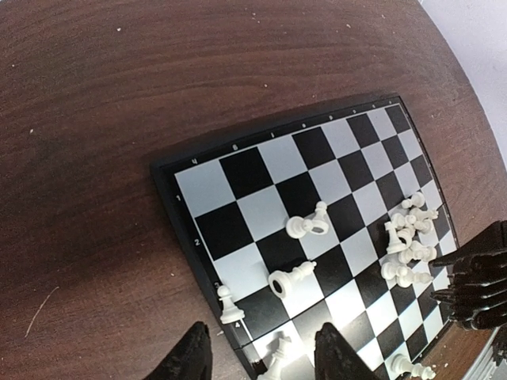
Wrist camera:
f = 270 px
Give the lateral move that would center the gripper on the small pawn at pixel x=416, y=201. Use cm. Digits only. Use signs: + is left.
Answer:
-15.0
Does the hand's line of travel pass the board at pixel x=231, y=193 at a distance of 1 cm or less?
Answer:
No
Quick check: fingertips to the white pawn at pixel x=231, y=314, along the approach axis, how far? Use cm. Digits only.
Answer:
4.9
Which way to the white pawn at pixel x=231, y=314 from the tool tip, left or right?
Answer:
left
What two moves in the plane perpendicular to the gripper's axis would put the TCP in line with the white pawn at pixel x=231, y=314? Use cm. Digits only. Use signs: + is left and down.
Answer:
2.0, 4.5
